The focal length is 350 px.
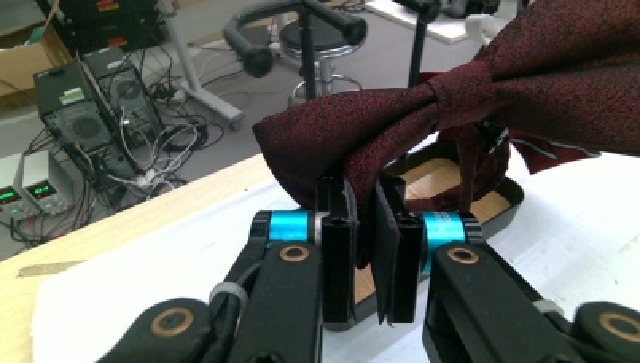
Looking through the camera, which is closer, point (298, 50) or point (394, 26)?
point (298, 50)

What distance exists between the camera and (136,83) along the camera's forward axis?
1.398 m

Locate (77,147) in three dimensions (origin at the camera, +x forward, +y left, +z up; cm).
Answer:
(122.5, 85.8, 12.1)

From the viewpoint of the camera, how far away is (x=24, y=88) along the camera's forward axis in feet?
5.974

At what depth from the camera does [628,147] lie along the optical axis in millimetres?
77

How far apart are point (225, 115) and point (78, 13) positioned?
1392mm

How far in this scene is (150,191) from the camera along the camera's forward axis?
1.328 m

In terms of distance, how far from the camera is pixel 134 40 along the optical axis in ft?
7.670

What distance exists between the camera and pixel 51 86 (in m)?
1.252

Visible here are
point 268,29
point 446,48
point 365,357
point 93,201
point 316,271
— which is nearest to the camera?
point 316,271

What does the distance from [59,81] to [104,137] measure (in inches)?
10.60

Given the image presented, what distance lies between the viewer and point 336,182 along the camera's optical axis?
3.56 inches

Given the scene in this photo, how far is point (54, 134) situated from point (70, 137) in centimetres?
4.5

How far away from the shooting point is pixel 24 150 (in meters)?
1.611

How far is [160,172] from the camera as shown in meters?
1.403

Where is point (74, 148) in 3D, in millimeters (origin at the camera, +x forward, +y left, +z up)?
(1223, 867, 115)

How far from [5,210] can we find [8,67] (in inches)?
37.27

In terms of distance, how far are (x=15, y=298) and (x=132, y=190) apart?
1.133 metres

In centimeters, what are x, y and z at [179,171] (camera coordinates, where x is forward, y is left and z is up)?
(142.6, 57.8, 4.3)

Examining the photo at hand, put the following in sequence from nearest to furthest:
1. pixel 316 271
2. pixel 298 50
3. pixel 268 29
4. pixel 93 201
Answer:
pixel 316 271
pixel 298 50
pixel 93 201
pixel 268 29

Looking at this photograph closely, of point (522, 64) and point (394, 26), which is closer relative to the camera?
point (522, 64)

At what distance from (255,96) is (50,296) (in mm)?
1622

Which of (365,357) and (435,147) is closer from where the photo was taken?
(365,357)
